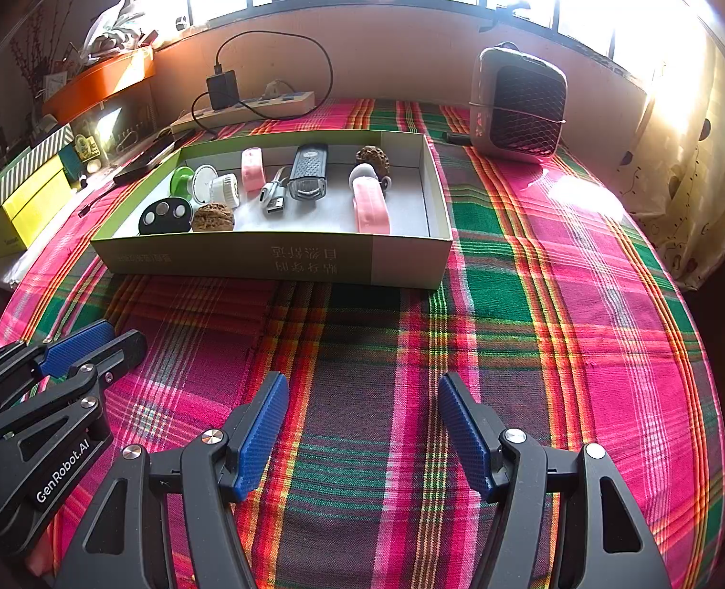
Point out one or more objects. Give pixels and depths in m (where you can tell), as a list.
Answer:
- small heater (523,108): 0.228 m
- curtain (688,175)
- shallow green cardboard box (267,261): 0.149 m

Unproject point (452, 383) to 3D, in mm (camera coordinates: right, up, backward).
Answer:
(34, -33, -103)

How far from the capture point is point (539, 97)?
0.708 ft

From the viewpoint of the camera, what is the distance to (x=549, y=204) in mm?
229

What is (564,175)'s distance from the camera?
11.18 inches

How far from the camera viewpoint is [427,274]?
14.9cm

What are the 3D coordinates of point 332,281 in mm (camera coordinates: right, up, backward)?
(-16, 7, -159)

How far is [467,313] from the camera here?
148mm

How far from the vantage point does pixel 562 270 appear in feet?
0.558

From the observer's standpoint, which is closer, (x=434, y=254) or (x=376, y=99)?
(x=434, y=254)

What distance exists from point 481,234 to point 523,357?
0.316ft

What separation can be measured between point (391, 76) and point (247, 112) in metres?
0.256

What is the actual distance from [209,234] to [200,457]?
0.112 metres

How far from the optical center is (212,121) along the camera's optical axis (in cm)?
37.9

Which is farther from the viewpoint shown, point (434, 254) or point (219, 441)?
point (434, 254)

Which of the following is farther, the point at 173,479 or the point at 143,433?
the point at 143,433

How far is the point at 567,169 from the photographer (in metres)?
0.302

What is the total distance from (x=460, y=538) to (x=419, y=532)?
0.017 meters
